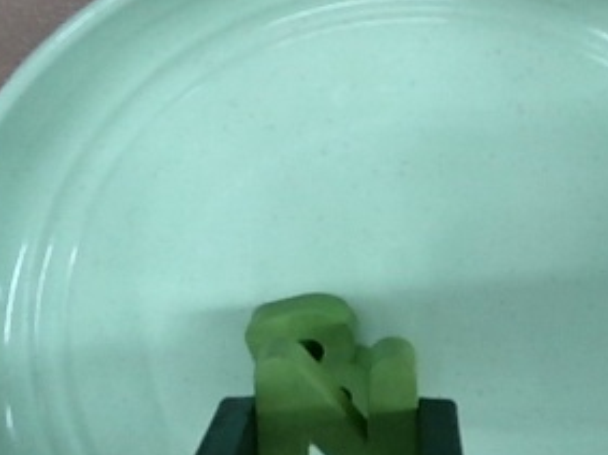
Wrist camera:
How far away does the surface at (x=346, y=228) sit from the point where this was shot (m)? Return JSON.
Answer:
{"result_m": 0.172}
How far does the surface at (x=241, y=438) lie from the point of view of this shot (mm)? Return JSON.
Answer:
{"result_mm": 148}
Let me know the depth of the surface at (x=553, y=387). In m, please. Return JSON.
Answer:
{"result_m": 0.177}
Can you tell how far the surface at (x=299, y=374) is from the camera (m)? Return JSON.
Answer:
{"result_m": 0.154}
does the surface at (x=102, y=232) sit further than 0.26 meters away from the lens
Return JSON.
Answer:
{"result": false}
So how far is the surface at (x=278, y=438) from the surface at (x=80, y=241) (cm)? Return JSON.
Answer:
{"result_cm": 6.0}
